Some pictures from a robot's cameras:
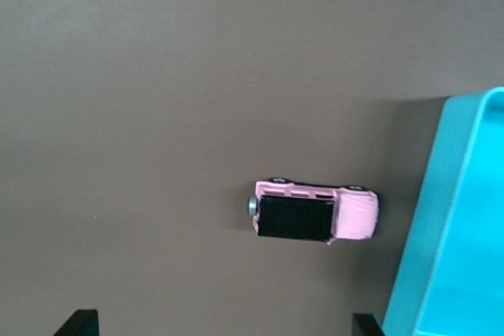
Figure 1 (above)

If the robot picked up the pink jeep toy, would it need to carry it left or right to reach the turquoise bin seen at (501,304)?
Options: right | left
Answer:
right
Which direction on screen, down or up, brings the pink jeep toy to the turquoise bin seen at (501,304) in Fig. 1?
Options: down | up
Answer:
down
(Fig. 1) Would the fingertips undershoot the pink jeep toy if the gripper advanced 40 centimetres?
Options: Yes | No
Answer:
No
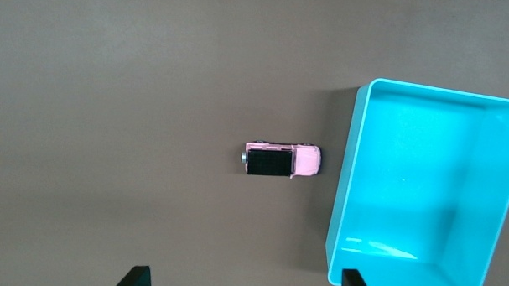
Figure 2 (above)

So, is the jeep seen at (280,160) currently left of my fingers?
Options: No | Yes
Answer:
No
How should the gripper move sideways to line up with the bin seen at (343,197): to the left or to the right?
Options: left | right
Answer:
right
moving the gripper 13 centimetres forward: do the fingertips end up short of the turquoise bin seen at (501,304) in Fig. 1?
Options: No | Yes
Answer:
Yes
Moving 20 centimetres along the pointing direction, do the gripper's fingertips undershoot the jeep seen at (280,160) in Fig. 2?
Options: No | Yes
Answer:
Yes
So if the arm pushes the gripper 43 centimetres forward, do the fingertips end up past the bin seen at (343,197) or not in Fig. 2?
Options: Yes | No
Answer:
Yes
